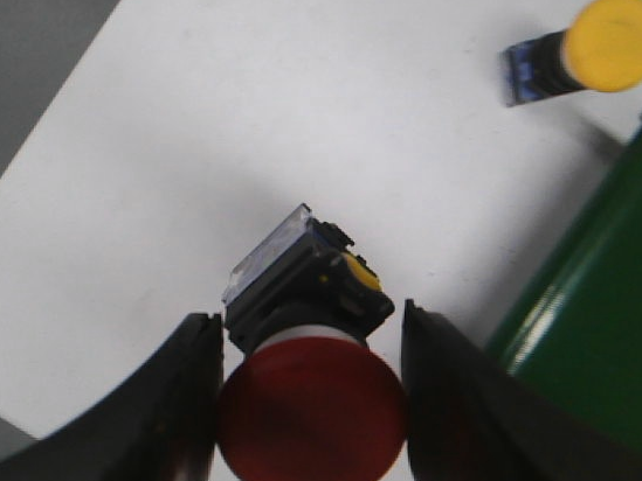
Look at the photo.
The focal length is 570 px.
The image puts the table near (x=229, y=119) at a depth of 289 mm.
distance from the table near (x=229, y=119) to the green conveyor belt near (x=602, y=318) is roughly 193 mm
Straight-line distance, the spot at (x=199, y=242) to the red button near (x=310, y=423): 199 mm.
